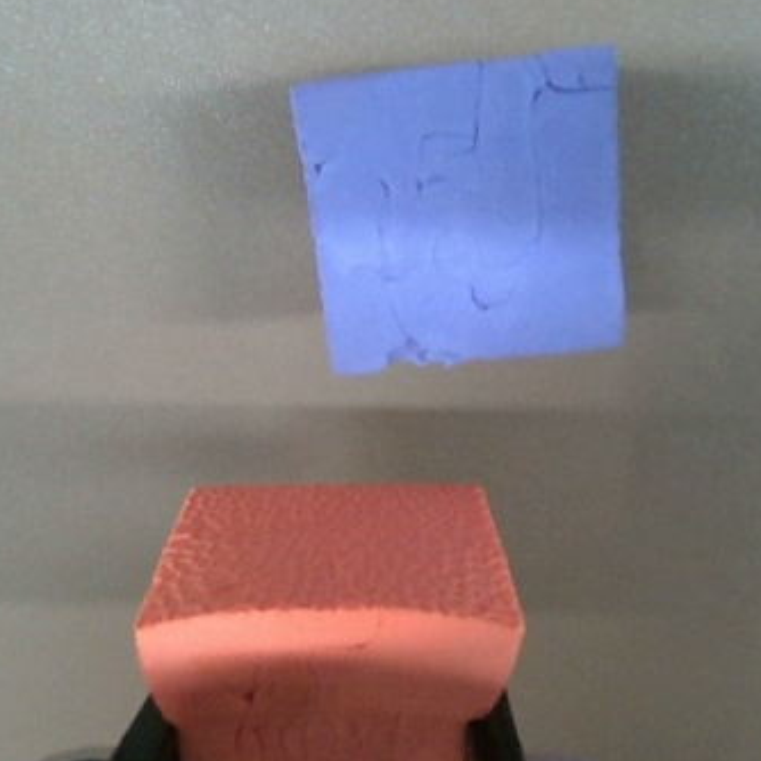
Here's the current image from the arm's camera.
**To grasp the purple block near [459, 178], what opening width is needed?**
60mm

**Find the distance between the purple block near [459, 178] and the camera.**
173mm

